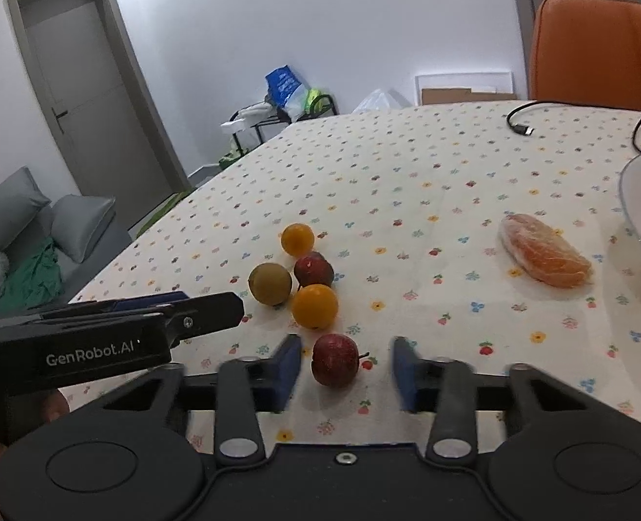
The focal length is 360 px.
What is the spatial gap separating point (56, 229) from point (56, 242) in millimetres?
71

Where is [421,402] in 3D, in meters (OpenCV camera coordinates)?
(0.027, 0.039, 0.091)

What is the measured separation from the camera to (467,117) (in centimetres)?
38.9

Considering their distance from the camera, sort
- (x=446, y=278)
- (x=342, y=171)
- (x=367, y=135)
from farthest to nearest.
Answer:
1. (x=367, y=135)
2. (x=342, y=171)
3. (x=446, y=278)

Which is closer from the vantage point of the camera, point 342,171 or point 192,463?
point 192,463

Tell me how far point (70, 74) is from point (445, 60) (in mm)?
2411

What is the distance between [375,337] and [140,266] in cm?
25.5

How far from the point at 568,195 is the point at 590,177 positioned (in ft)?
0.13

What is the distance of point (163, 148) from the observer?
2.52 m

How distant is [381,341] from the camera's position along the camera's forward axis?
17.9 cm

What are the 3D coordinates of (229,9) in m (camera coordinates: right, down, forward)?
(-0.560, -1.460, 1.720)

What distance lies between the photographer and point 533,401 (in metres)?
0.07

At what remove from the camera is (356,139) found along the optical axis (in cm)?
42.1

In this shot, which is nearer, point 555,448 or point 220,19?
point 555,448

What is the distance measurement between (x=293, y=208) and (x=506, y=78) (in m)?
1.47

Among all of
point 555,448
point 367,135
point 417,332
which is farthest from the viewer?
point 367,135

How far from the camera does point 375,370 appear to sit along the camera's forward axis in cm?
16.6

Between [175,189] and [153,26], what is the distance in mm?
1318

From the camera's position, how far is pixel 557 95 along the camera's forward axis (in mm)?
396

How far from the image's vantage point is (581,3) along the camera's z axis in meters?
0.36

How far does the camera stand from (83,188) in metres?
2.12

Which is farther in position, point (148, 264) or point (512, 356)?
point (148, 264)

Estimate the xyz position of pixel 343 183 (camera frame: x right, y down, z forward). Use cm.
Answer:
(2.1, -7.2, 33.3)
